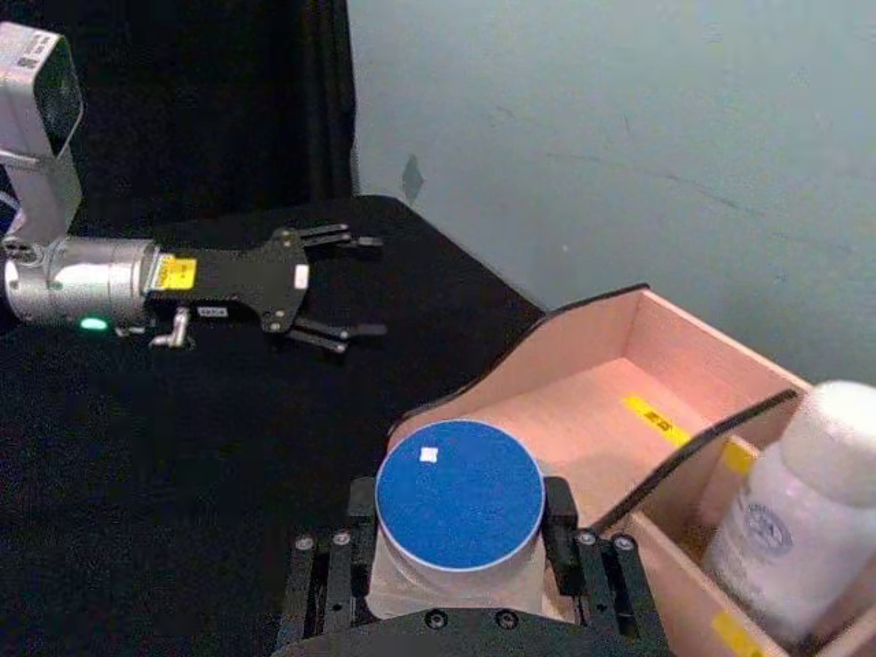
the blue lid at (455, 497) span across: 4.6 cm.
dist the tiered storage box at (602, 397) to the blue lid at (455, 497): 22.0 cm.
